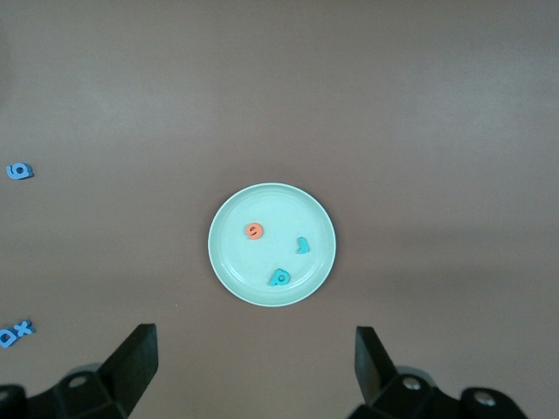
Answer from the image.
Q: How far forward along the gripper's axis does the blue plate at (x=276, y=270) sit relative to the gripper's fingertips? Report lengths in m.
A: 0.380 meters.
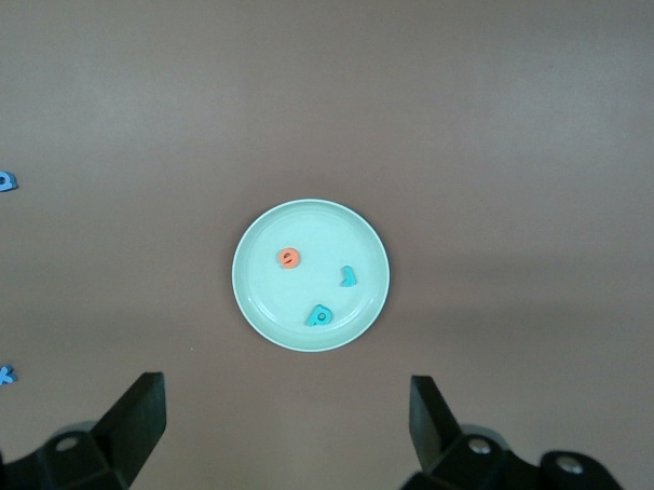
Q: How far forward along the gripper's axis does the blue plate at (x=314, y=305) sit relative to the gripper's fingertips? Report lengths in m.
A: 0.381 meters.
